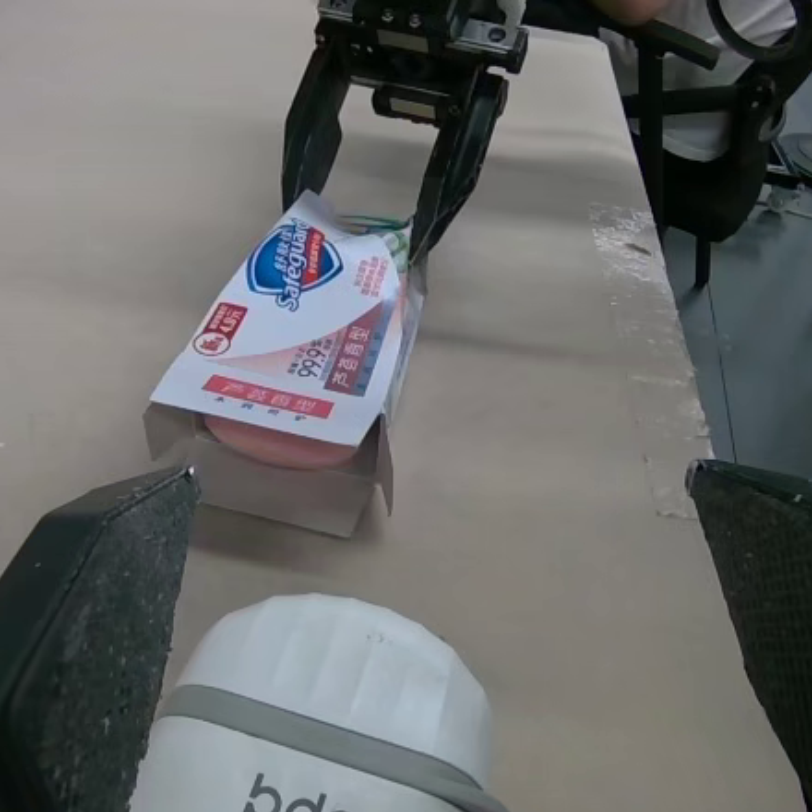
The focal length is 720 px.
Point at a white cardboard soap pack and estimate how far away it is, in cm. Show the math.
Position in the image: (301, 346)
Endpoints: (231, 509), (395, 268)
Size in pixels = sqrt((395 - 231)**2 + (509 - 268)**2) = 292 px
Actual size ~ 8.9 cm
Depth = focal length * actual size / size in pixels = 720 * 8.9 / 292 = 21.9 cm
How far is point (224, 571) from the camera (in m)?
0.194
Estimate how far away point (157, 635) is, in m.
0.084
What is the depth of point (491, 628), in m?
0.190
